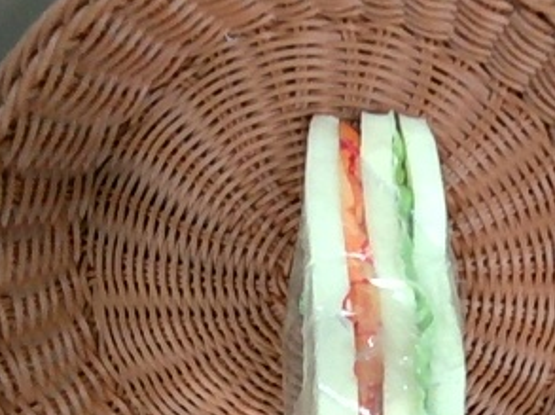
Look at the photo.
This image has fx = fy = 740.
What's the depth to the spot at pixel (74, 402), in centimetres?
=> 32.3
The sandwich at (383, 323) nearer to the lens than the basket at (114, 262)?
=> yes
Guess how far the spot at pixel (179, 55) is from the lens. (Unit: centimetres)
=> 30.7
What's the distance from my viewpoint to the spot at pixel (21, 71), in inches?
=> 11.0
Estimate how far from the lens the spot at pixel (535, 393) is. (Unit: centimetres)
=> 30.5
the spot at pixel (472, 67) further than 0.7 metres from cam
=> no
